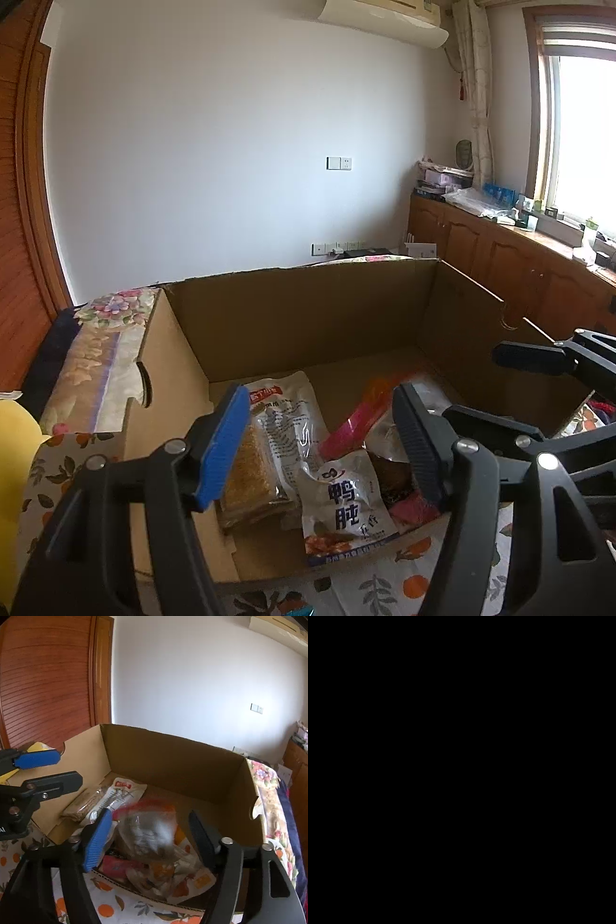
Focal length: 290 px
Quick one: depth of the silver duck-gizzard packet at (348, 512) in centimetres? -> 14.8 cm
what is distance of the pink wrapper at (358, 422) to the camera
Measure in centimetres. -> 21.0 cm
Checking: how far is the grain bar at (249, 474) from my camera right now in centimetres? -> 18.5 cm
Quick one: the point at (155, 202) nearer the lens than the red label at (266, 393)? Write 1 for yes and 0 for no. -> 0
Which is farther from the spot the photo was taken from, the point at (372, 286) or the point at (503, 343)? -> the point at (372, 286)
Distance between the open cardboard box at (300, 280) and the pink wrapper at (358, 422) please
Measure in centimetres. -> 13.8 cm
